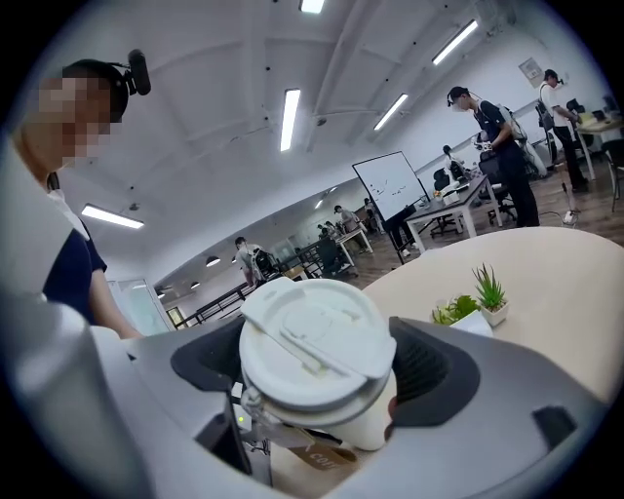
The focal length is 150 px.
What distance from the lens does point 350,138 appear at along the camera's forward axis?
147.80 inches

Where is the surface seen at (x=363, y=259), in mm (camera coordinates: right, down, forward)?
(1202, 308, 3557)

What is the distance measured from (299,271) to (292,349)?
100.04 inches

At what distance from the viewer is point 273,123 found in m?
2.387

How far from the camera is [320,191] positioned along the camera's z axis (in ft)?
12.074

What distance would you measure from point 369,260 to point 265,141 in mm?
3609

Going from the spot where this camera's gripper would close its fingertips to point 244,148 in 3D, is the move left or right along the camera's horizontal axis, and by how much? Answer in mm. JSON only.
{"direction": "left", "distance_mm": 1538}

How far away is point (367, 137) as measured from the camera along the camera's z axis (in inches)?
152.08

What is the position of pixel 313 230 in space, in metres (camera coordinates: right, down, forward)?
(-0.042, -0.529, 4.571)

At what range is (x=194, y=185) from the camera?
2.766 meters

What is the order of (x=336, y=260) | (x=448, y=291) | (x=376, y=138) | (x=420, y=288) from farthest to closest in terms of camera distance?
(x=376, y=138), (x=336, y=260), (x=420, y=288), (x=448, y=291)

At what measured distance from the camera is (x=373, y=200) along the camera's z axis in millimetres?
1801

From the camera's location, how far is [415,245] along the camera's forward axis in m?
2.470

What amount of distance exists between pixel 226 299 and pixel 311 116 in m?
4.790

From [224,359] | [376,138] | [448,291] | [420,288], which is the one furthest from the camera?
[376,138]

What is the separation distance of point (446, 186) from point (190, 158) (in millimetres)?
4570

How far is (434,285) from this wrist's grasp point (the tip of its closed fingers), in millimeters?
529

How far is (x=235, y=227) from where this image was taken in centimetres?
314.2

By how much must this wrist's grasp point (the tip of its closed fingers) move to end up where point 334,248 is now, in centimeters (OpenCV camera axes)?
(44.7, -3.9, 309.1)

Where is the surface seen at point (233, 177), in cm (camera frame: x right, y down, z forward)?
(-198.0, -169.6, 313.2)

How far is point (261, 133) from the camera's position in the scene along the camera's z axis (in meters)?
2.484

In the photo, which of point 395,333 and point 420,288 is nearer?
point 395,333

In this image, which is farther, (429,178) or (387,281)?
(429,178)

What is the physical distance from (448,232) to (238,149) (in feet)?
14.733

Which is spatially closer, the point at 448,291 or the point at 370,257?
the point at 448,291

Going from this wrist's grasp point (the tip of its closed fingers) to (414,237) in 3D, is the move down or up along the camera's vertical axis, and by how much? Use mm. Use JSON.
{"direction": "up", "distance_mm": 179}

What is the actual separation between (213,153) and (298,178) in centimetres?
205.3
